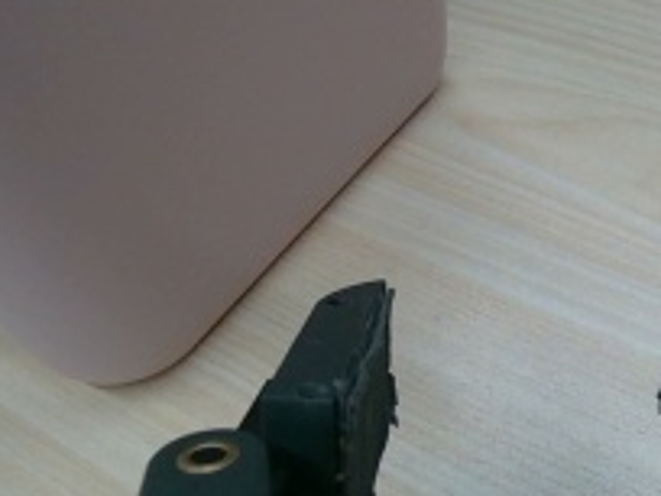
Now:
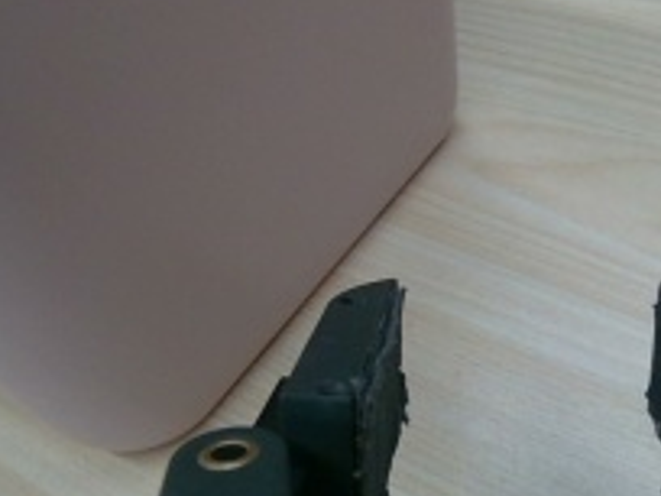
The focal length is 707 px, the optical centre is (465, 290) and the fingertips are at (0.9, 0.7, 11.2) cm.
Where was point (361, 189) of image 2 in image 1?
[346, 136]
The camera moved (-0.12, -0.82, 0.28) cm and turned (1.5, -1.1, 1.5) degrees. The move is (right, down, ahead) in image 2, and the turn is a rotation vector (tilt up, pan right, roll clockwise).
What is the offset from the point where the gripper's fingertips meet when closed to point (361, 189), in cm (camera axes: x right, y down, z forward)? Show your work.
Same point in image 1: (346, 136)
Lens distortion: small
Corrected for the turn = (346, 136) rotated by (-1.5, 1.1, -1.5) degrees = (357, 159)
Parallax in y = 159 − 189 = -30 px
Pixels from centre = 159 − 290 = -131 px
Depth = (focal length × move down − pixels from centre × move ahead) ÷ parallax = (707 × (-0.82) − (-131) × 0.28) ÷ (-30) = (-579.74 − (-36.68)) ÷ (-30) = -543.06 ÷ (-30) = 18.1 cm
Right of the camera = (x − centre x) × depth ÷ focal length = (361 − 465) × 18.1 ÷ 707 = -2.7 cm
Down from the camera = (y − centre y) × depth ÷ focal length = (189 − 290) × 18.1 ÷ 707 = -2.6 cm
Offset = (right, down, depth) − fingertips = (-2.7, -2.6, 18.1) − (0.9, 0.7, 11.2) = (-3.6, -3.3, 6.9) cm
Would closing now pinch that exact spot? no
